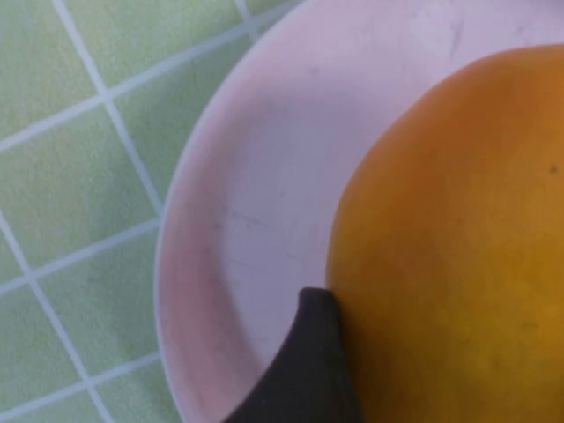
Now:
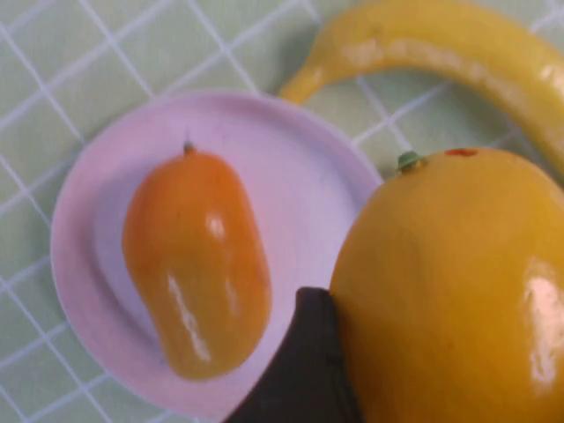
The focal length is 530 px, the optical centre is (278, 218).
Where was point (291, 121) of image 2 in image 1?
out of view
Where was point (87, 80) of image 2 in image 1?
out of view
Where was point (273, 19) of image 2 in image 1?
out of view
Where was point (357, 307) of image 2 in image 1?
moved
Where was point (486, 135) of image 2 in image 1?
out of view
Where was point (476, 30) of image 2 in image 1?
out of view
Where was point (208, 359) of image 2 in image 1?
out of view
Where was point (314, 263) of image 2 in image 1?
out of view
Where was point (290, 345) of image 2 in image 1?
on the gripper
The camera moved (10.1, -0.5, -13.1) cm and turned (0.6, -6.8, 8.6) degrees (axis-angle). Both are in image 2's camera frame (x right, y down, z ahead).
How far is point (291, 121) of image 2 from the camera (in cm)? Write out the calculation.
Match in image 1: out of view, so can't triangulate
Estimated depth ≈ 26.0 cm
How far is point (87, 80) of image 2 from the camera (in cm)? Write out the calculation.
Match in image 1: out of view, so can't triangulate
Estimated depth ≈ 29.0 cm
